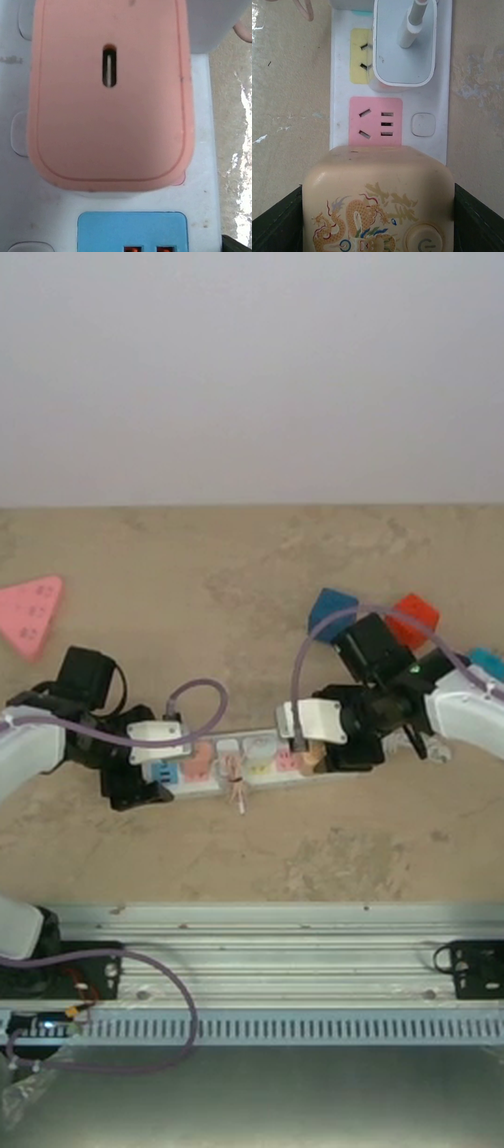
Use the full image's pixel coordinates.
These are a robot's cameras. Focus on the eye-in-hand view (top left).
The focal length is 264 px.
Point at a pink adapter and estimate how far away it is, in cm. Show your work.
Location: (108, 98)
Edge pixels: (29, 94), (191, 94)
Apparent size = 191 - 29 = 162 px
True size ≈ 3.5 cm
Distance = focal length × true size / apparent size = 264 × 3.5 / 162 = 5.7 cm
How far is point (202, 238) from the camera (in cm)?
8.0
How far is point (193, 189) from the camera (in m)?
0.08
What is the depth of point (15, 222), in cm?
8.0
